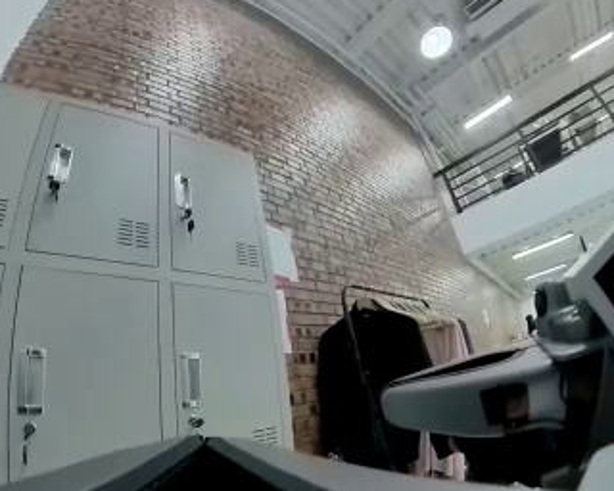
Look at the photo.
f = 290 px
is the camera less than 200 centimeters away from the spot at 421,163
No

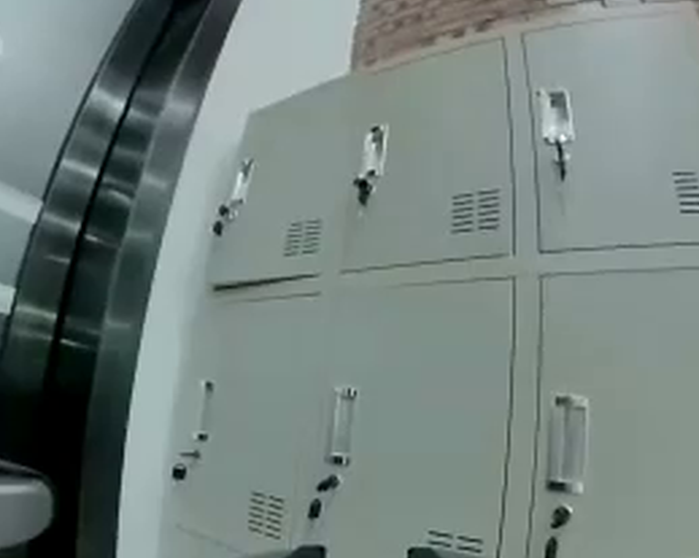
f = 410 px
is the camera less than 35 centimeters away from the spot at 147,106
No

